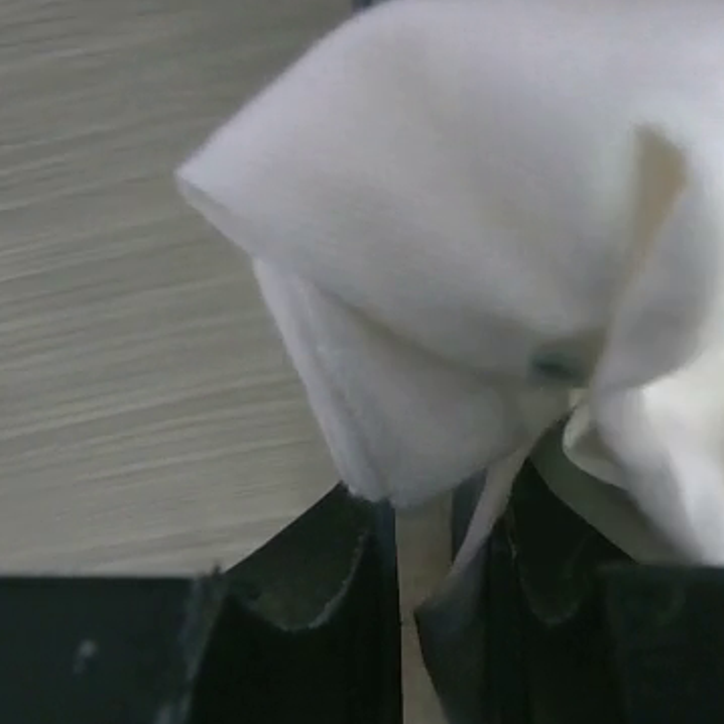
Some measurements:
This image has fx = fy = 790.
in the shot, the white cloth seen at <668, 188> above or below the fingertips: Above.
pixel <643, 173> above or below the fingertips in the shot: Above.
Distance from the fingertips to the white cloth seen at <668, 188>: 0.07 m.
